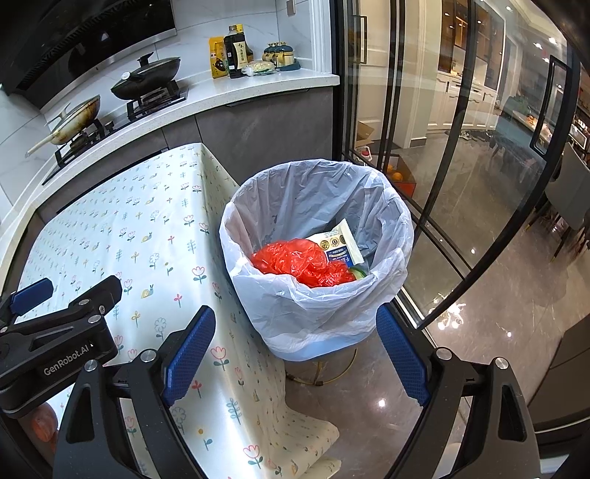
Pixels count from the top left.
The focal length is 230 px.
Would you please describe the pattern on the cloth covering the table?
The cloth has a pattern of small, colourful flowers and plants on a pale background.

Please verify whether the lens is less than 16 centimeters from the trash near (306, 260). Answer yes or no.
No

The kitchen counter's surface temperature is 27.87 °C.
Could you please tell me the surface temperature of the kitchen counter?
The surface temperature of the kitchen counter is 27.87 °C.

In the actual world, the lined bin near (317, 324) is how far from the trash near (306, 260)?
Approximately 8.2 centimeters

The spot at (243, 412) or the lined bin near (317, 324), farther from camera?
The lined bin near (317, 324)

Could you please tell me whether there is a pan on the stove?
Yes, there is a pan on the stove.

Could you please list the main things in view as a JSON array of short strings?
["lined bin", "red plastic bag", "food packet", "table with a patterned cloth", "pans", "gas stove", "kitchen counter", "bottles", "glass door", "robot grippers"]

